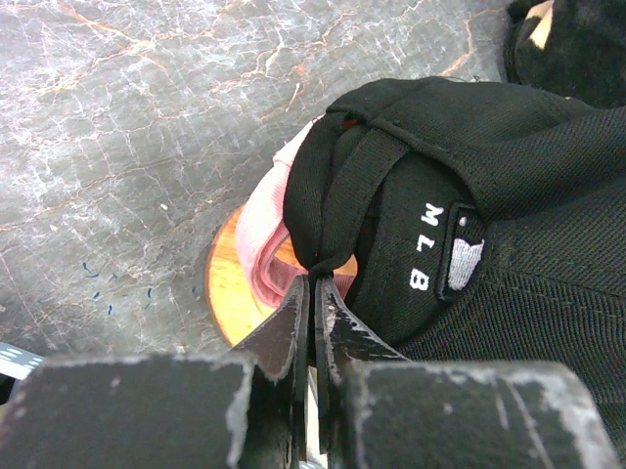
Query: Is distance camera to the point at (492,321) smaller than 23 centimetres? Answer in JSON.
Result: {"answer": true}
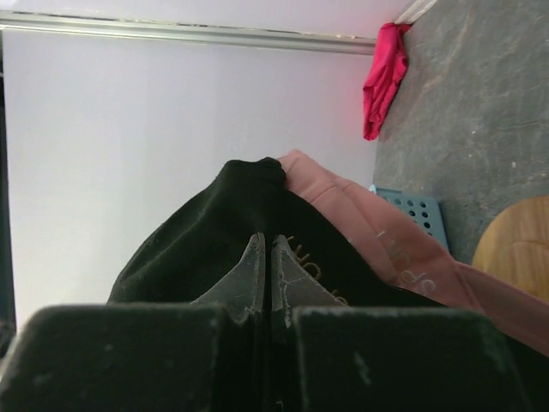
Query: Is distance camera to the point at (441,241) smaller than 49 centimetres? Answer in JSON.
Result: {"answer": true}
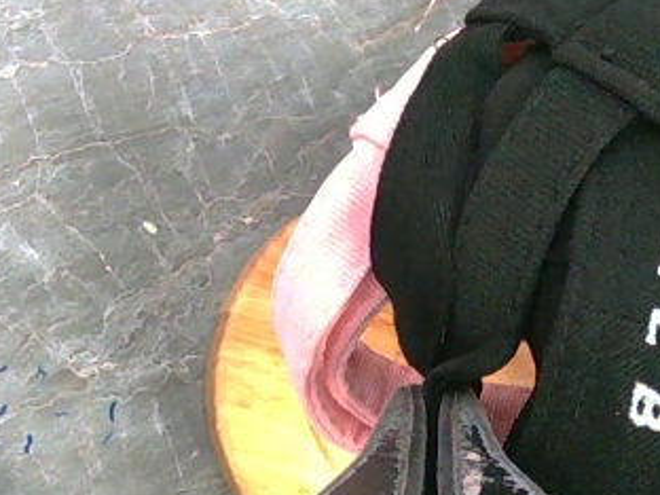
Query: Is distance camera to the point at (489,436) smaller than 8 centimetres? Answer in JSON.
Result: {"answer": false}
